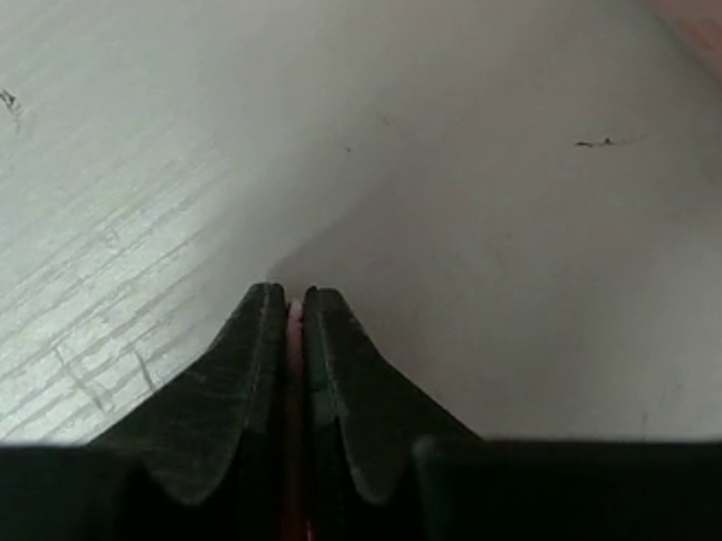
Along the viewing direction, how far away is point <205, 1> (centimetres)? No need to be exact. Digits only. 15
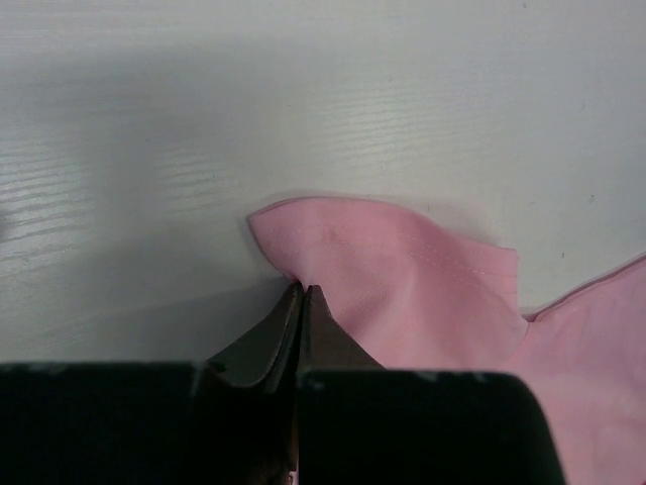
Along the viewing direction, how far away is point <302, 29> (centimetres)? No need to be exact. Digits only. 13
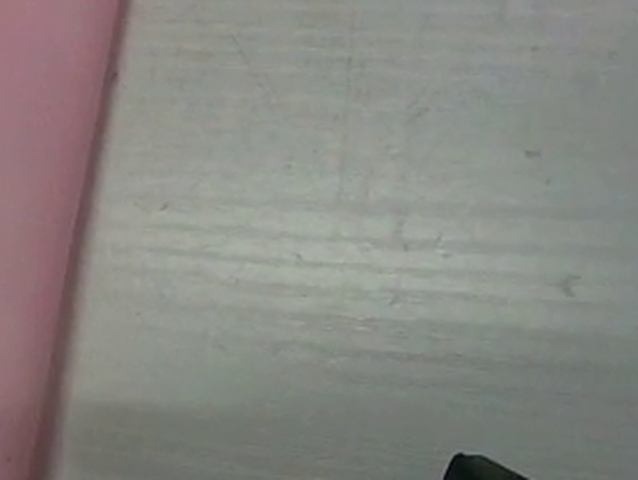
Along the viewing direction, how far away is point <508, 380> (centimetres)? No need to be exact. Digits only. 16
